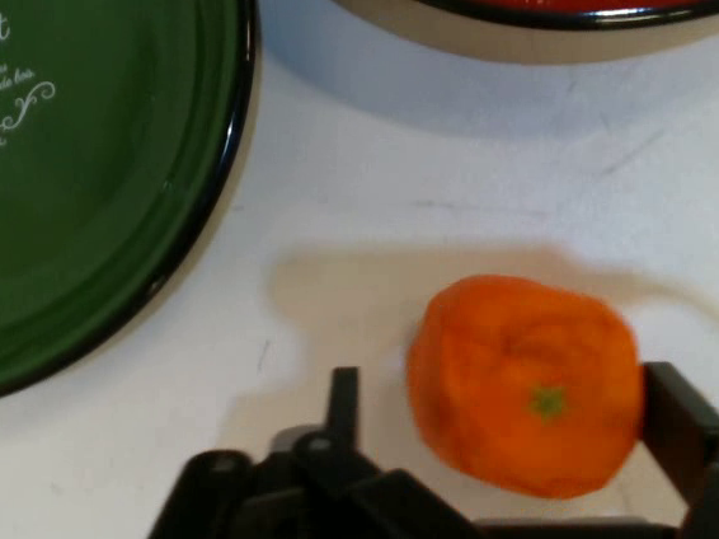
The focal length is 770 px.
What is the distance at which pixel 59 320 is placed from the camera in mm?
232

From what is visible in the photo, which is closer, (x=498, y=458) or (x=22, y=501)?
(x=498, y=458)

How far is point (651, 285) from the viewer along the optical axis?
0.743 ft

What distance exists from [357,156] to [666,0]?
0.313 feet

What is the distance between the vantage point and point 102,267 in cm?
23.5

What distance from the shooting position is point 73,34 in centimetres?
25.0

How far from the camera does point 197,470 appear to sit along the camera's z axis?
0.413 feet

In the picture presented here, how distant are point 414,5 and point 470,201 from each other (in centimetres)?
6.3

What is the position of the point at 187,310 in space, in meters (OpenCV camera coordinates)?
(-0.055, 0.013, 0.247)

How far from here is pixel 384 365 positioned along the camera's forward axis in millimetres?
237

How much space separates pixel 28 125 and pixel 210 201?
0.081 metres

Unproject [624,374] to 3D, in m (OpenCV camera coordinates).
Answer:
(0.058, 0.023, 0.168)

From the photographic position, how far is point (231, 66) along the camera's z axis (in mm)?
212

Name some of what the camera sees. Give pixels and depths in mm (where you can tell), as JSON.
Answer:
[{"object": "orange mandarin", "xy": [526, 387]}, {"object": "empty green plate", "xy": [67, 212], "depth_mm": 248}]

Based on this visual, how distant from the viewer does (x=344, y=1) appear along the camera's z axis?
24.0 centimetres

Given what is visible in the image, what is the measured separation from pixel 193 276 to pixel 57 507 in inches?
3.45

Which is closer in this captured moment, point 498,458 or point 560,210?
point 498,458
